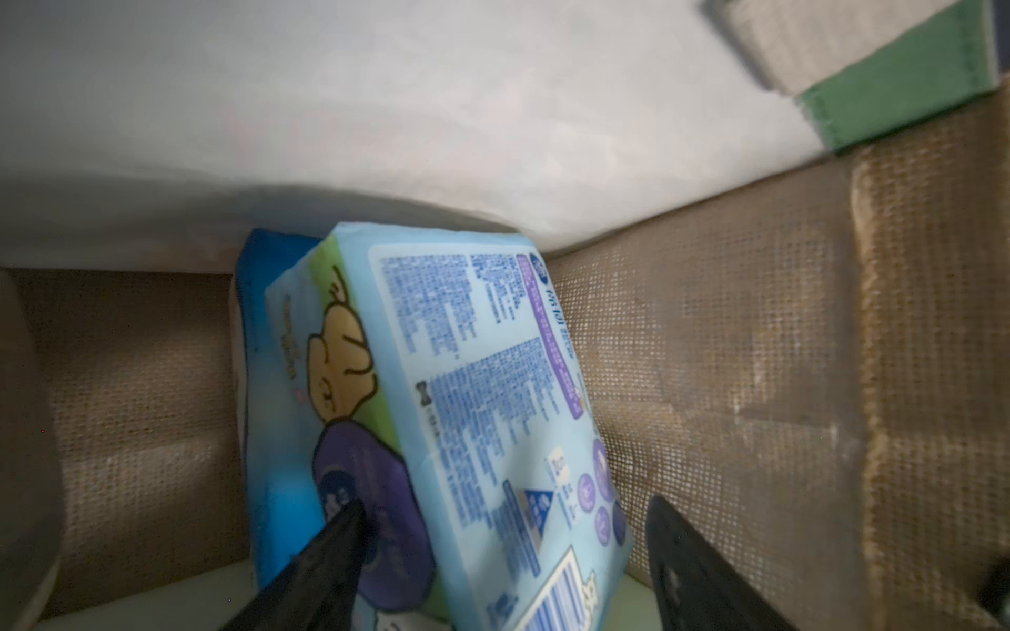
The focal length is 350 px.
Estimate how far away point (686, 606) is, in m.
0.077
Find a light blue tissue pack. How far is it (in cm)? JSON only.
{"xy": [443, 424], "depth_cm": 8.9}
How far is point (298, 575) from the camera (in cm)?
6.8
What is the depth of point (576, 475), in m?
0.122
